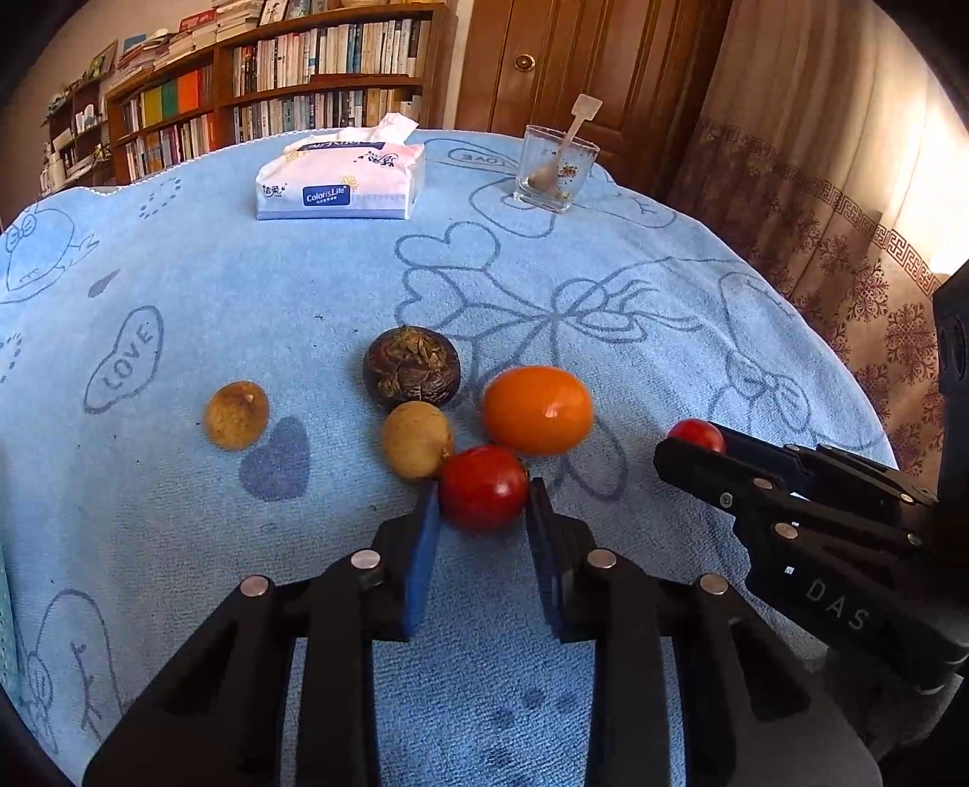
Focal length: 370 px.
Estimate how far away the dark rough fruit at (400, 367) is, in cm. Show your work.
True span ≈ 3.8 cm
Opposite edges: (363, 371), (459, 363)
Span in pixels = sqrt((459 - 363)^2 + (371 - 363)^2) = 96 px
Depth = focal length * true span / span in pixels = 370 * 3.8 / 96 = 14.6 cm
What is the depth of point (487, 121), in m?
1.055
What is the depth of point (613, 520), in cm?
13.3
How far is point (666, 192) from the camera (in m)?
1.088
